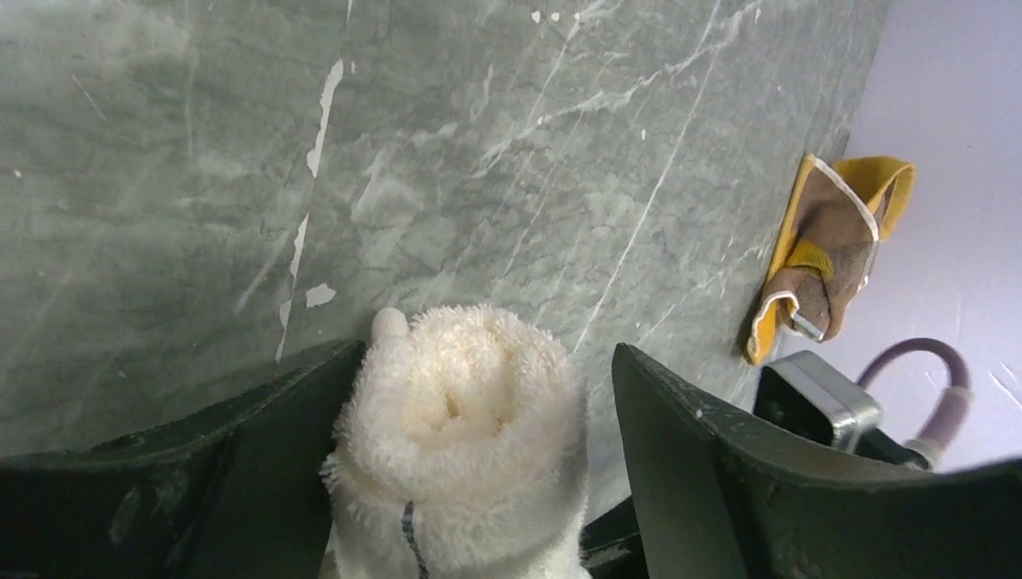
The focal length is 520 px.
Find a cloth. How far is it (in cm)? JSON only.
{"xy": [456, 465], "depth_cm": 11.4}
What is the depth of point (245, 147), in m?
0.125
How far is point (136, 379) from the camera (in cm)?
12.0
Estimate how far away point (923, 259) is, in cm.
56.8
